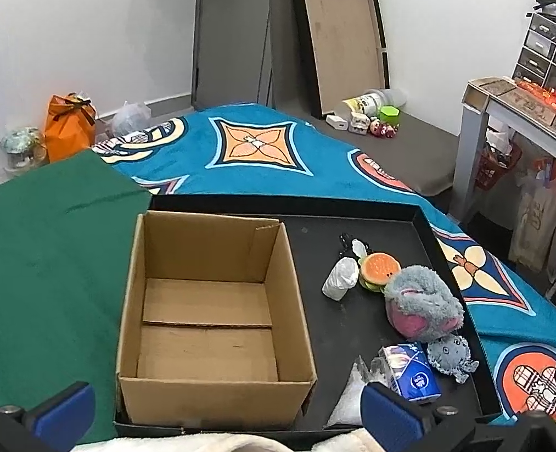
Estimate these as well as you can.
Query: Has the blue patterned blanket at pixel (262, 141) got more than 40 cm of space between it and the camera? Write 1 for yes and 0 for no.
Result: 1
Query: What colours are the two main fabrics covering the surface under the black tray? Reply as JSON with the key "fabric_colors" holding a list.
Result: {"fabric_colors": ["green", "blue"]}
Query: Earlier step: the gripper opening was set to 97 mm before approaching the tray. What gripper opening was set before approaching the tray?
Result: The gripper opening was set to 97 mm.
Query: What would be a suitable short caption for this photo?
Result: Open cardboard box beside assorted small items
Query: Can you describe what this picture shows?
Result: An open, empty cardboard box sits in a black tray next to plush toys, a toy burger, a blue and white pack and other small items, with patterned blue fabric and a room behind.
Query: How far from the small grey plush octopus at pixel (451, 356) is the blue patterned blanket at pixel (262, 141) (centimetres)?
Result: About 50.8 cm
Query: Which object, the burger toy at pixel (380, 268) or the small grey plush octopus at pixel (451, 356), has more distance to the camera?
Result: The burger toy
